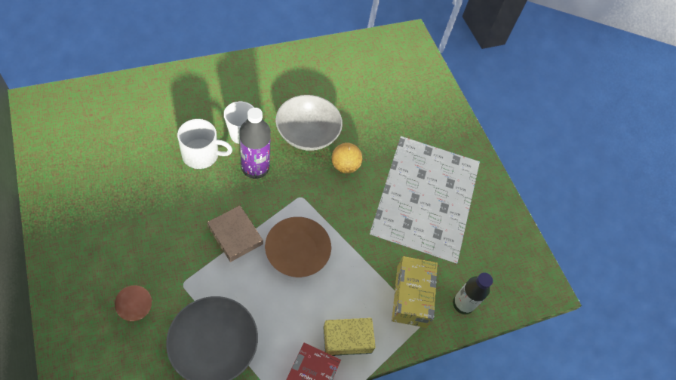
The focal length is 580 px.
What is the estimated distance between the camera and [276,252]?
4.190 feet

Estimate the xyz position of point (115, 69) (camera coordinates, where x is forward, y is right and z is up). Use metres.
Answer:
(2.678, -1.026, 0.554)

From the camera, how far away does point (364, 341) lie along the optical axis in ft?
3.827

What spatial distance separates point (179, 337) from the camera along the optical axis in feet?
3.781

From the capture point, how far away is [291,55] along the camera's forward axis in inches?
62.31

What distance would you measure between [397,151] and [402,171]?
58 mm

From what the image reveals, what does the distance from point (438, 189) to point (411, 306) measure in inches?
13.46

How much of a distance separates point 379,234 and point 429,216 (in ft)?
0.437

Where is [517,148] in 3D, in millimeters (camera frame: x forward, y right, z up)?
(2722, 838, 196)

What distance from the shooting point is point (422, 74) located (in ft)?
5.262

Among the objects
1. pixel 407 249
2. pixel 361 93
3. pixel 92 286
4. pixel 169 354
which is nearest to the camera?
pixel 169 354

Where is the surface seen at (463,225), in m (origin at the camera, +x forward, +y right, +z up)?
(1.376, 0.297, -0.085)

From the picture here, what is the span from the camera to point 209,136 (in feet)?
4.566

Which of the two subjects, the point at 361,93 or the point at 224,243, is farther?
the point at 361,93

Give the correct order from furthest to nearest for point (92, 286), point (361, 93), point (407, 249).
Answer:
point (361, 93) > point (407, 249) > point (92, 286)

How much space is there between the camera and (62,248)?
123.4 cm

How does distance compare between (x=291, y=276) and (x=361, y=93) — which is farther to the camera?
(x=361, y=93)

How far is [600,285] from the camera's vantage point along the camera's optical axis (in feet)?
7.906

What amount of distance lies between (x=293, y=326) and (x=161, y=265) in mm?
310

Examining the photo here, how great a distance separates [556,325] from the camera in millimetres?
2297

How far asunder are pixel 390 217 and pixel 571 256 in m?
1.415

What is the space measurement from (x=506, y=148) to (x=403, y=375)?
3.889ft

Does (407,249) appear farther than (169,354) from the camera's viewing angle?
Yes
